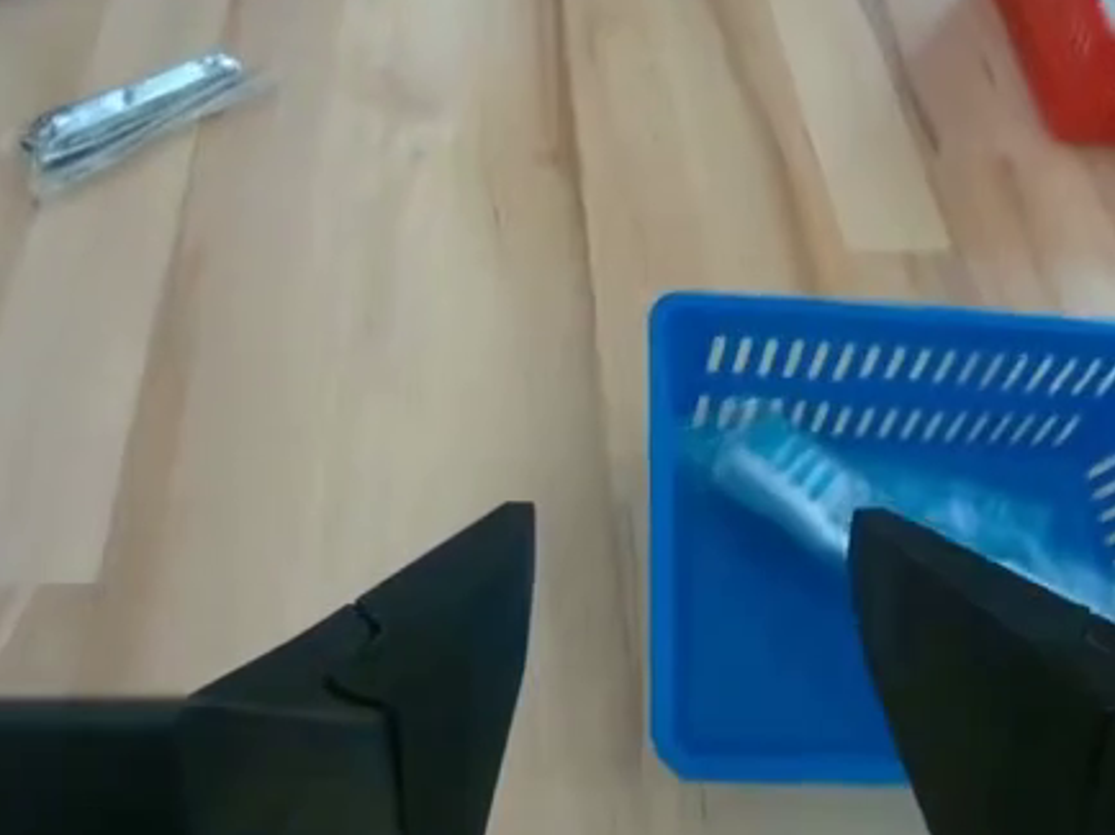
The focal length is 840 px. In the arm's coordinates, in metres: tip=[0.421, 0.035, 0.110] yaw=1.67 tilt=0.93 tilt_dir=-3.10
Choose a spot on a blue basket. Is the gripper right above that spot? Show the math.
Blue basket: at (702, 674)
Where the gripper would land: (658, 665)
Offset right in the image ~ 0.017 m
Offset up in the image ~ 0.011 m
Image right, in the arm's axes = (cos(yaw), sin(yaw)) = (cos(1.67), sin(1.67)) = (-0.099, 0.995)
Image up, in the arm's axes = (-sin(yaw), cos(yaw)) = (-0.995, -0.099)
Move = offset right * image right + offset up * image up = 0.017 * (-0.099, 0.995) + 0.011 * (-0.995, -0.099) = (-0.013, 0.016) m
Target = tip + move = (0.421, 0.035) + (-0.013, 0.016) = (0.408, 0.051) m
Length of the move = sqrt((-0.013)**2 + 0.016**2) = 0.021 m
Lined up (within 0.02 m)? 0.021 >= 0.02, so no
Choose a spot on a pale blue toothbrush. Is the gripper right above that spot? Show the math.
Pale blue toothbrush: at (805, 476)
Where the gripper would land: (658, 665)
Offset right in the image ~ 0.040 m
Offset up in the image ~ 0.053 m
Image right, in the arm's axes = (cos(yaw), sin(yaw)) = (cos(1.67), sin(1.67)) = (-0.099, 0.995)
Image up, in the arm's axes = (-sin(yaw), cos(yaw)) = (-0.995, -0.099)
Move = offset right * image right + offset up * image up = 0.040 * (-0.099, 0.995) + 0.053 * (-0.995, -0.099) = (-0.057, 0.035) m
Target = tip + move = (0.421, 0.035) + (-0.057, 0.035) = (0.364, 0.070) m
Length of the move = sqrt((-0.057)**2 + 0.035**2) = 0.067 m
Lined up (within 0.02 m)? 0.067 >= 0.02, so no
